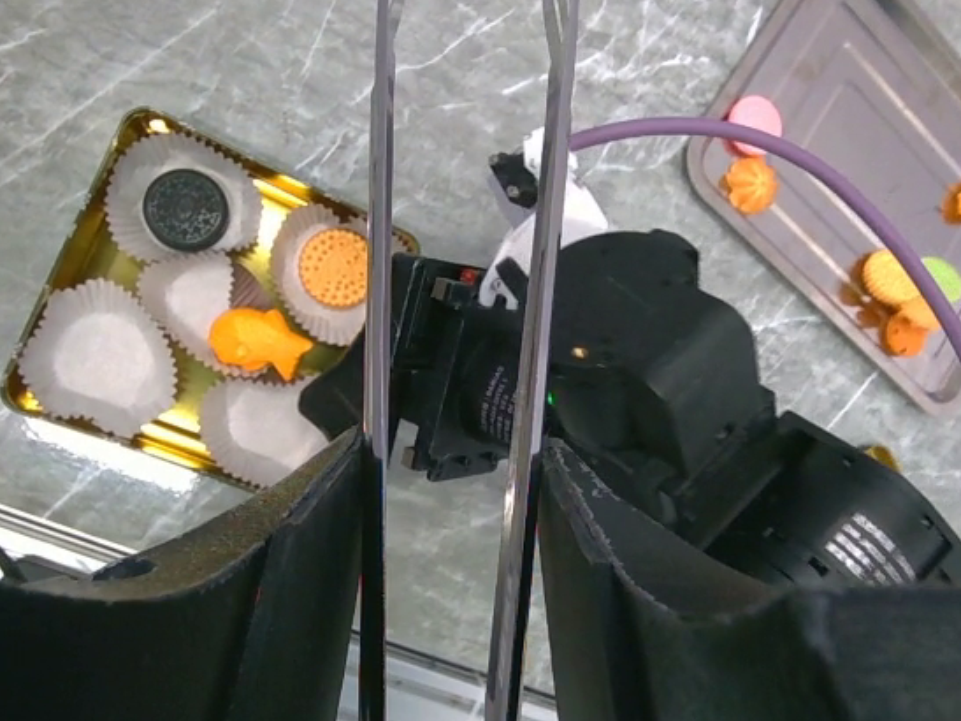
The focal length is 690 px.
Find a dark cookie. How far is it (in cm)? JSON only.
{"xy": [187, 204], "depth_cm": 39.2}
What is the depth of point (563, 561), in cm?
10.3
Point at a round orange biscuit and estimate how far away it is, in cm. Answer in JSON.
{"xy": [336, 266], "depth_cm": 41.9}
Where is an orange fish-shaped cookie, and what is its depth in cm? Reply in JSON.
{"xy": [257, 342], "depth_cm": 39.0}
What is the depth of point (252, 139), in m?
0.417
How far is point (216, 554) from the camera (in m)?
0.081
